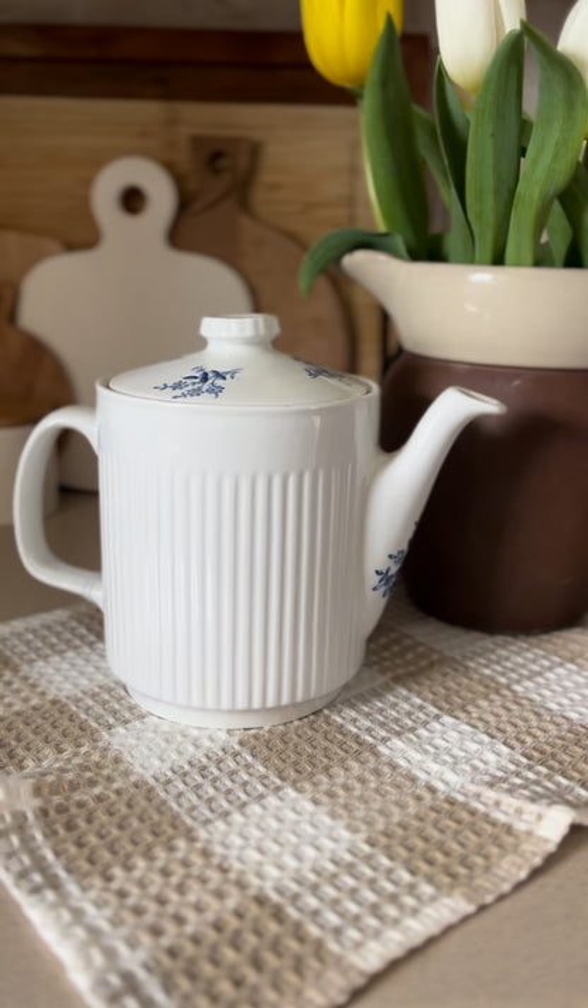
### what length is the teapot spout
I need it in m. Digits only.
0.122

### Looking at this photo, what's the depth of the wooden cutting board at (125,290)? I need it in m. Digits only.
0.978

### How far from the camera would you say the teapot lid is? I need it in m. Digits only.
0.639

